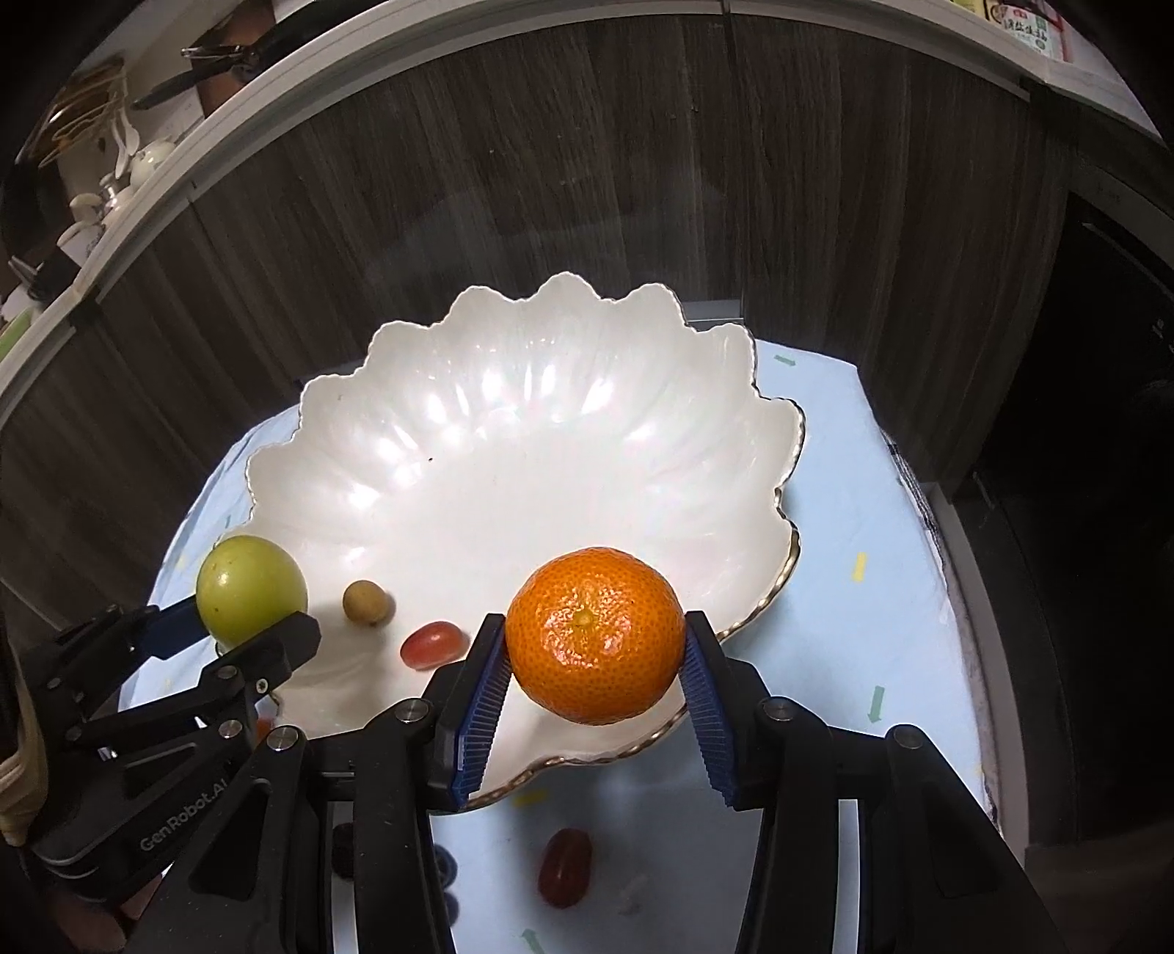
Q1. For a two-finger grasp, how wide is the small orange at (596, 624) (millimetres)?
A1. 43 millimetres

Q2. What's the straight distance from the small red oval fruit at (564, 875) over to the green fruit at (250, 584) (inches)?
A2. 5.9 inches

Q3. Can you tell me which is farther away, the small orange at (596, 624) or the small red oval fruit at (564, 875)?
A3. The small red oval fruit

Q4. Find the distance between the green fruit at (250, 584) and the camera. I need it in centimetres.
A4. 12.3 centimetres

